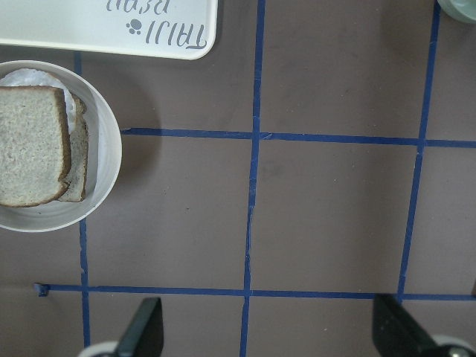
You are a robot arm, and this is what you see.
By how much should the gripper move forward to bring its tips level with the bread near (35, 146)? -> 23.6 centimeters
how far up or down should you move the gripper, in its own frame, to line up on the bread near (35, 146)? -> up by 6.8 centimeters
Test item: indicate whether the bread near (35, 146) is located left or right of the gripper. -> left
